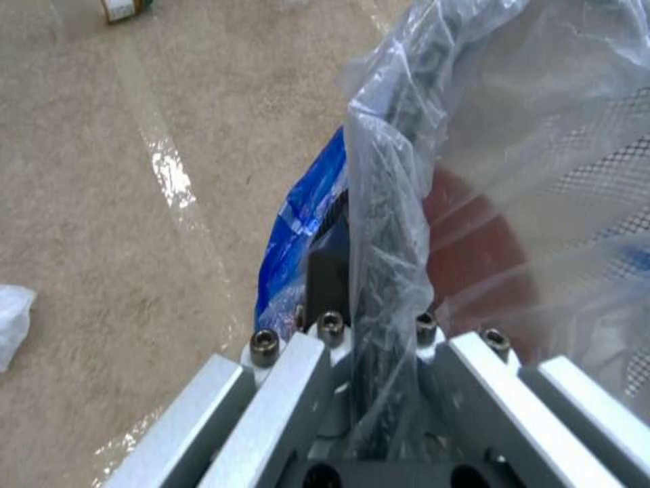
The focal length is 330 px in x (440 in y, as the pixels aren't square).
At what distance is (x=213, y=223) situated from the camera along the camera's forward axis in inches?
19.93

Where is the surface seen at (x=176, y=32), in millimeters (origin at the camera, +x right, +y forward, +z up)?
(-295, 646, 308)

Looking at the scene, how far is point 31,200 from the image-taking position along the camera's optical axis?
0.47 meters

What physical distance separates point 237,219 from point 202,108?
186 millimetres

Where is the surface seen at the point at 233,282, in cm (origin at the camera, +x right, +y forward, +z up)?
(-13.3, 47.7, -4.3)

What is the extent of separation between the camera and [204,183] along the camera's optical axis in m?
0.53

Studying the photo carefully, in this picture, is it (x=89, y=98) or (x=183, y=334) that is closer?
(x=183, y=334)

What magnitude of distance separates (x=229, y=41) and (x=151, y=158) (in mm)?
258

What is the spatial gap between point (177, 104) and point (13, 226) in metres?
0.27

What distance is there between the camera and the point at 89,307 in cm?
42.6

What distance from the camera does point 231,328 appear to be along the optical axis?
0.45m

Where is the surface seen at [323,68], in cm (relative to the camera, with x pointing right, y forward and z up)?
(-0.6, 68.9, 27.2)

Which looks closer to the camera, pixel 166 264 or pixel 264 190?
pixel 166 264

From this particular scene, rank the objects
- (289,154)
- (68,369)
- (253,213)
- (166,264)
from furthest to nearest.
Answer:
(289,154)
(253,213)
(166,264)
(68,369)

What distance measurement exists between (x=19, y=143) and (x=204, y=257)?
31.3 centimetres

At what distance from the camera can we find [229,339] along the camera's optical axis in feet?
1.46

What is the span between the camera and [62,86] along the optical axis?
21.58 inches

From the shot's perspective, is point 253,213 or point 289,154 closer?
point 253,213

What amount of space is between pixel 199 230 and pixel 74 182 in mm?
192

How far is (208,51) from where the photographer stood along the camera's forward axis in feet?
2.11

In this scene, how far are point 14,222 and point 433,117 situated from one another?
57.5 centimetres

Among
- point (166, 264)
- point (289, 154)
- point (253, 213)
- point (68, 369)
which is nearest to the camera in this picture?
point (68, 369)

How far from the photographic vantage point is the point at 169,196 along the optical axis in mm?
508
